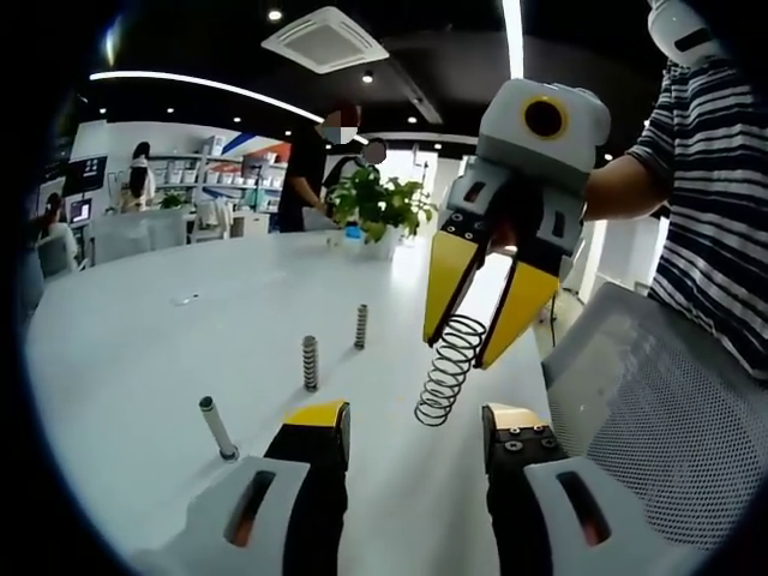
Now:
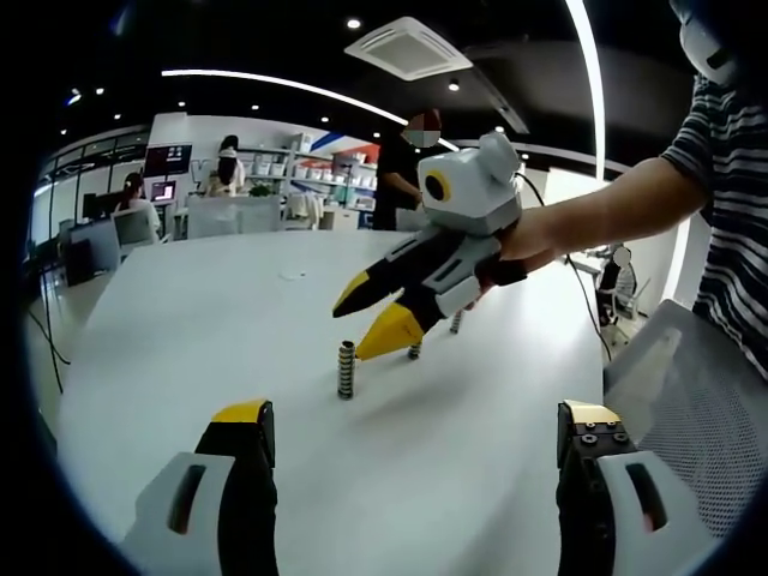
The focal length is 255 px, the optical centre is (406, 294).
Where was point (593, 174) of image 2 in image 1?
hidden
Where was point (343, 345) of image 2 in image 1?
[211, 397]
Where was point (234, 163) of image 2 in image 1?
[145, 173]
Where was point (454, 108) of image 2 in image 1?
[367, 101]
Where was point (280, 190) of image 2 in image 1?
[192, 198]
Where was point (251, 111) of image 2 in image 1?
[166, 114]
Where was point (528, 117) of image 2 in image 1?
[442, 106]
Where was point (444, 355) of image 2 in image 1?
[350, 379]
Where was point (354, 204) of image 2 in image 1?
[265, 207]
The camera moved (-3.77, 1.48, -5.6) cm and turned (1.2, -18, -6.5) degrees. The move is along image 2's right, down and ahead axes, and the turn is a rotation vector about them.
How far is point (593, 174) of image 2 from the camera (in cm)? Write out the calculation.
Same point in image 1: hidden, so can't triangulate
Depth by eye ≈ 311.2 cm
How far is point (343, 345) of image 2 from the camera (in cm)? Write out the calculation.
Same point in image 1: (211, 397)
Lens distortion: too large to triangulate
Depth by eye ≈ 20.7 cm
